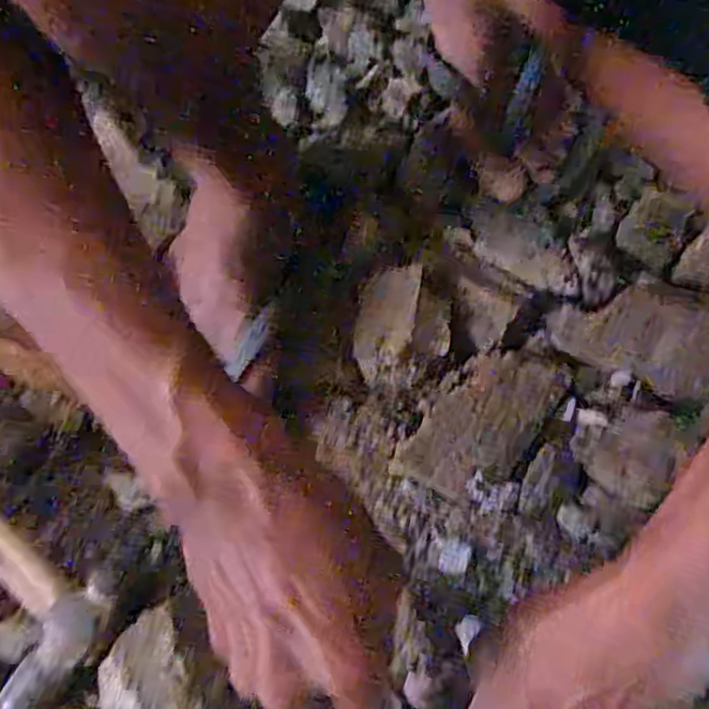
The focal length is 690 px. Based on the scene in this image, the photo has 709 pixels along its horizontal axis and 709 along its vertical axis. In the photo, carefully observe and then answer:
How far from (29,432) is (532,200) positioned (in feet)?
1.256

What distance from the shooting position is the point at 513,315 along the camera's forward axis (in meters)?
0.476

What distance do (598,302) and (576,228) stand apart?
62mm

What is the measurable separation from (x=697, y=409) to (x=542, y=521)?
11.8 centimetres

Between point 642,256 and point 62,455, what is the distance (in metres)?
0.404

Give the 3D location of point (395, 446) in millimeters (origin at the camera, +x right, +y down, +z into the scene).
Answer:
(26, 57, 426)

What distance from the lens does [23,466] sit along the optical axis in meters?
0.426

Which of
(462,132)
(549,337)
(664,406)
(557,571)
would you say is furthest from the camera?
(462,132)

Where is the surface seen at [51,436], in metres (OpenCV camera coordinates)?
(-0.190, 0.052, 0.437)

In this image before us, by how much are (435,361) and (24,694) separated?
0.298 meters

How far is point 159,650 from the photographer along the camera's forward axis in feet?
1.089

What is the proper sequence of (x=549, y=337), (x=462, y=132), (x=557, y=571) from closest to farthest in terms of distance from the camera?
(x=557, y=571)
(x=549, y=337)
(x=462, y=132)

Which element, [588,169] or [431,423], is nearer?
[431,423]

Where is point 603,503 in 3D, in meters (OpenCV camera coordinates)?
(0.143, 0.086, 0.393)

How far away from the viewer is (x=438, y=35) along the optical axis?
542mm

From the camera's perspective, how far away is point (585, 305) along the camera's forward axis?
47.7cm

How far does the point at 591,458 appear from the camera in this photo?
0.409m

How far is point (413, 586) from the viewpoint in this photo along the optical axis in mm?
370

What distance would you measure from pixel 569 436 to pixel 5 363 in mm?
373

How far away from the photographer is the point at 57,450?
43.2 centimetres

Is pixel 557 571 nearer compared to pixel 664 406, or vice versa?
pixel 557 571

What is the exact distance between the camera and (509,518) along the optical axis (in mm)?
390
